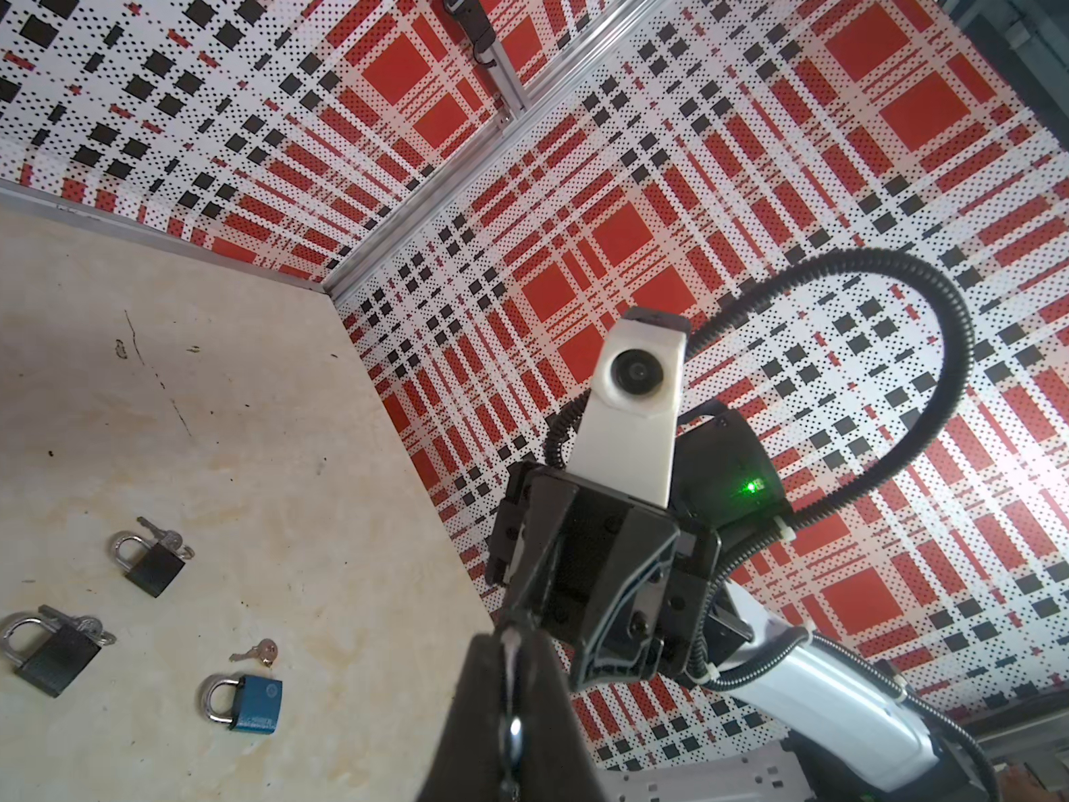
Prompt: Which side of the blue padlock do I nudge, left or right, so it ends up closer to the middle of the image?
Response: Left.

Prompt: Suppose a robot must pull the blue padlock, not push it, so it ends up further off-centre in the image. Which side of the blue padlock should the gripper hold, left or right?
Response: Left.

